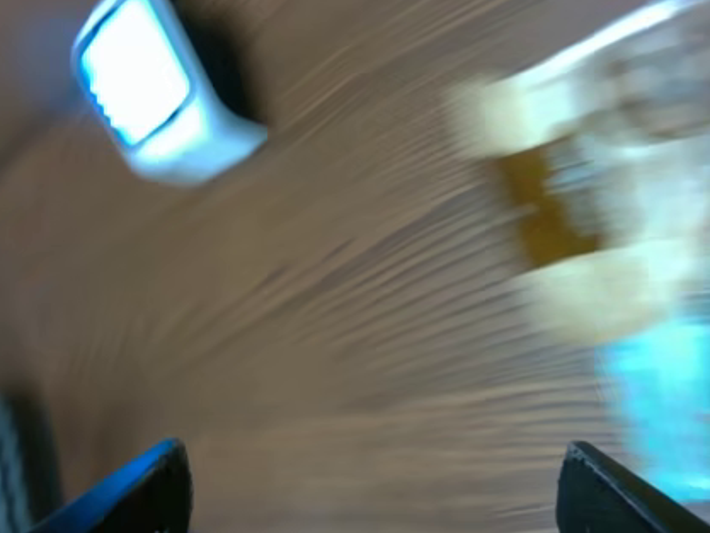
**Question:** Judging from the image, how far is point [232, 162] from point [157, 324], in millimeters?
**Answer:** 190

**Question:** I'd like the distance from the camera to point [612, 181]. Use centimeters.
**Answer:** 28.5

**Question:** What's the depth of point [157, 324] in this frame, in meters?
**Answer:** 0.543

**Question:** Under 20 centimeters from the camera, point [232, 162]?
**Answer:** No

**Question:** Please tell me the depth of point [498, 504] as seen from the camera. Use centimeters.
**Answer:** 34.3

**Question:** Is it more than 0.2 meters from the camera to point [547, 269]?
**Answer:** Yes

